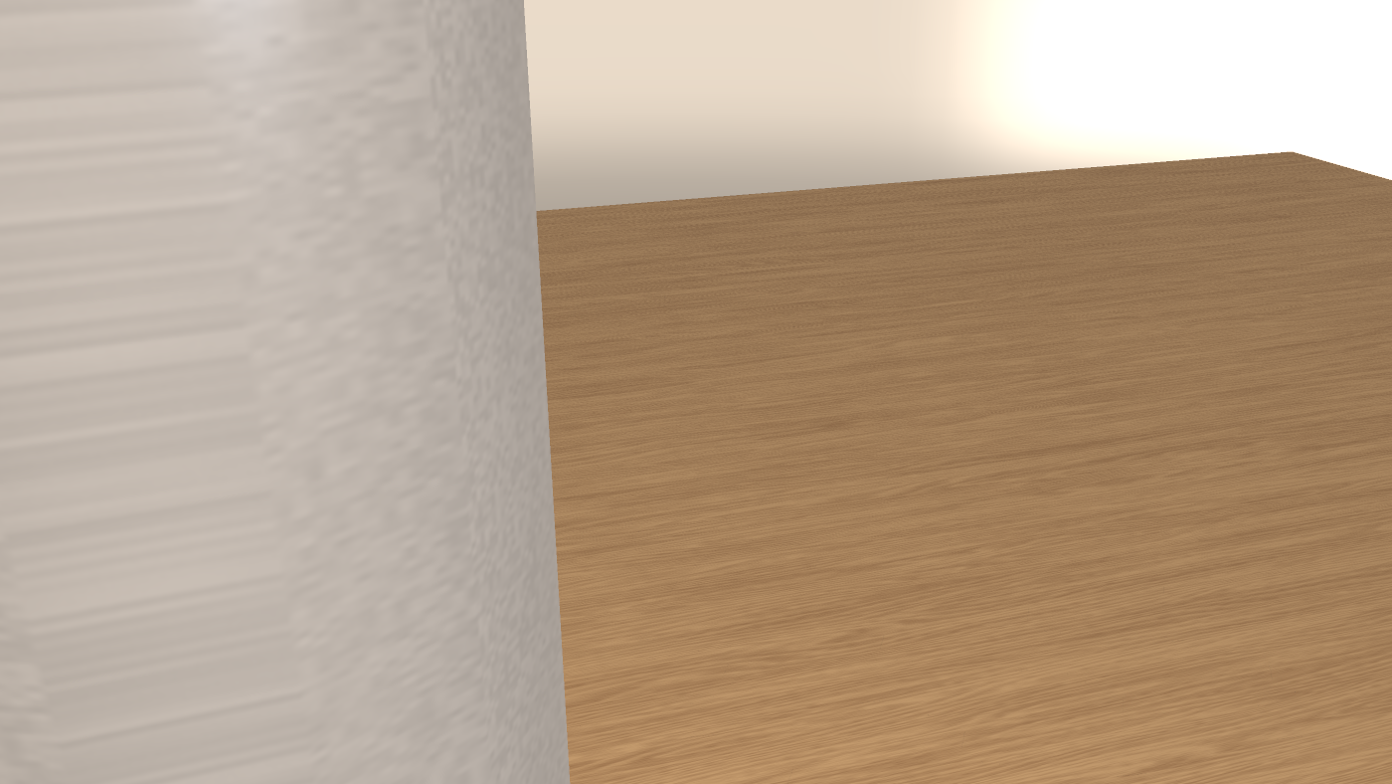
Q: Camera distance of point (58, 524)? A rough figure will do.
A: 0.1 m
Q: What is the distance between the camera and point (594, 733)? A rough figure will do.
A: 2.0 m
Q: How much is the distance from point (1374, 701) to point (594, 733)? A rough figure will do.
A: 1.2 m
